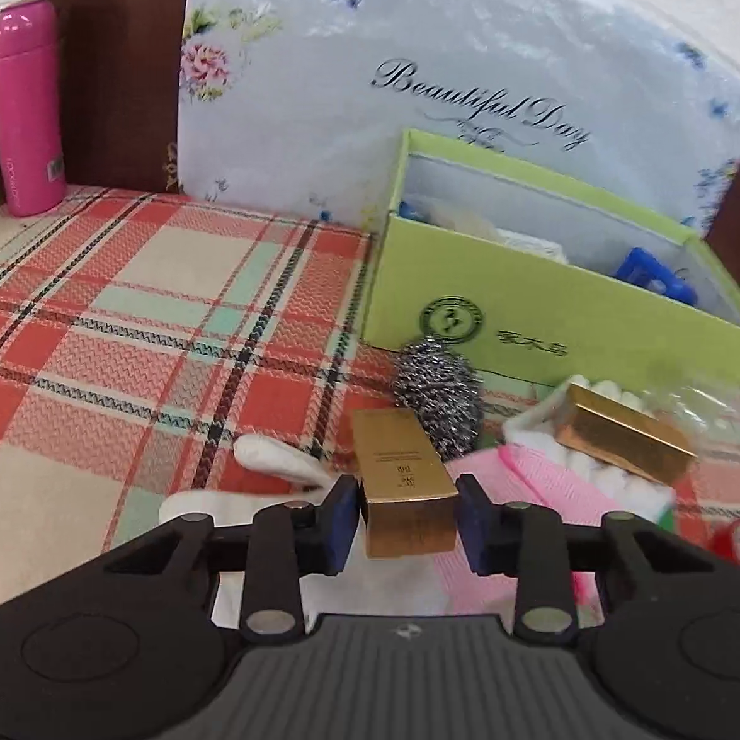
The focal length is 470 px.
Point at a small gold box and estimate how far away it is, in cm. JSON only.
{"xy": [404, 481], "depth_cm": 13.8}
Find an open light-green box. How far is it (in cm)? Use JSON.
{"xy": [546, 310], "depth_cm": 24.9}
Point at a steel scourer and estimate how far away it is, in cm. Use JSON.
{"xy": [440, 386], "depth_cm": 22.3}
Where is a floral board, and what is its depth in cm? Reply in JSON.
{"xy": [414, 91], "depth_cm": 30.6}
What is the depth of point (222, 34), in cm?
26.4
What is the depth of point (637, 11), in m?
0.252
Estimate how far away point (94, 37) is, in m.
0.251
